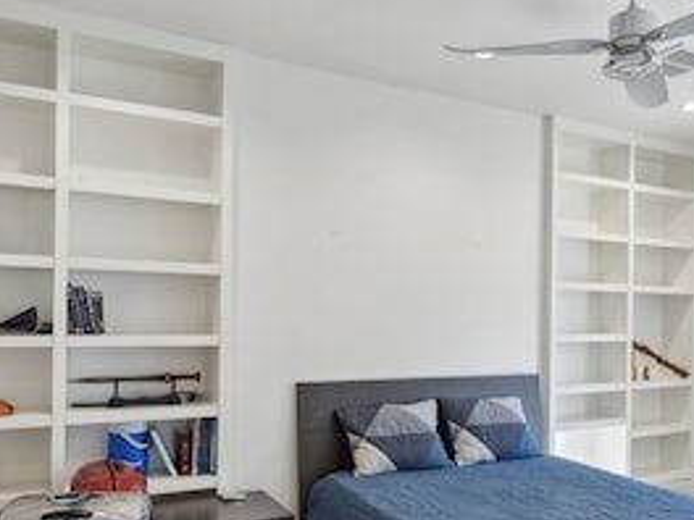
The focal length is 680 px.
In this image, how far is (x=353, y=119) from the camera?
402cm

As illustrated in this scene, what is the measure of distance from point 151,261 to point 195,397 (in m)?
0.73

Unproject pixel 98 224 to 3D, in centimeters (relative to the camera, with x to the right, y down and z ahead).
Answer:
(-119, -15, 350)

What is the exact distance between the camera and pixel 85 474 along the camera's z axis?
2948 millimetres

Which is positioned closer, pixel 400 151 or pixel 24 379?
pixel 24 379

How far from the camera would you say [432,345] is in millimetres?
4125

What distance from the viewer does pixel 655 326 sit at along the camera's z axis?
5.20 meters

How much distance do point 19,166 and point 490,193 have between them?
104 inches

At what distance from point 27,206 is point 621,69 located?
2676 millimetres

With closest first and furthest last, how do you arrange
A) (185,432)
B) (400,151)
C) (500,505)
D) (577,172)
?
(500,505) → (185,432) → (400,151) → (577,172)

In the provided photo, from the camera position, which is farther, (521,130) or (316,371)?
(521,130)

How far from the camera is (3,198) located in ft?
11.0

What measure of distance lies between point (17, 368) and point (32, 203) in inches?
30.4

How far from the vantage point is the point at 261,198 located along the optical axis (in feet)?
12.3

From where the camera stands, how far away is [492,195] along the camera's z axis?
4.39 metres

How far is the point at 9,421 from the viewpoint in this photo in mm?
3016

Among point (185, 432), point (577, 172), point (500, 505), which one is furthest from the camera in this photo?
point (577, 172)

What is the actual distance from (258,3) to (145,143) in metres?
0.95

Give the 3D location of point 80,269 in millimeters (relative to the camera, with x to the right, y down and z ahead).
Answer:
(-1198, 66, 3267)

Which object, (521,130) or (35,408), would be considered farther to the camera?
(521,130)

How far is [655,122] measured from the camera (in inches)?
182

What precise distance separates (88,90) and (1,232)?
2.67ft

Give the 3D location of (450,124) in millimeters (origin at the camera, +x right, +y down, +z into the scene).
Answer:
(678, -824, 4303)
